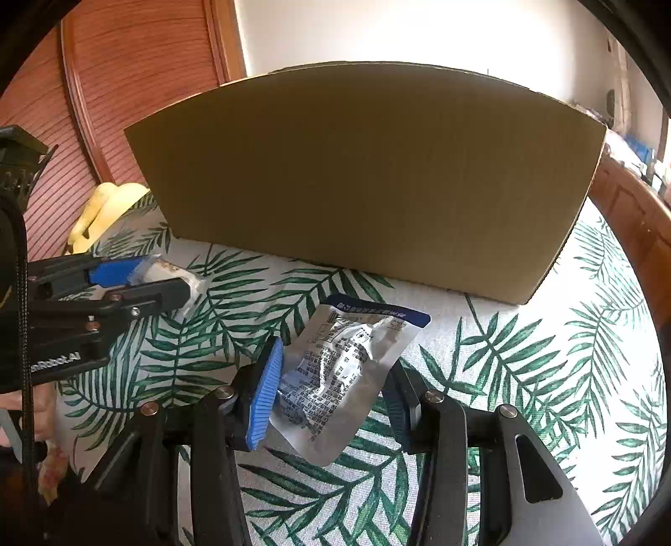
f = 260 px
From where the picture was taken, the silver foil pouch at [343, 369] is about 10 centimetres away.
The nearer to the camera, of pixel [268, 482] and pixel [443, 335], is pixel [268, 482].
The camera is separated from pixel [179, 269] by 15 centimetres.
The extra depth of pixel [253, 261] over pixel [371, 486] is 10 centimetres.
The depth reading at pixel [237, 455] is 10 centimetres.
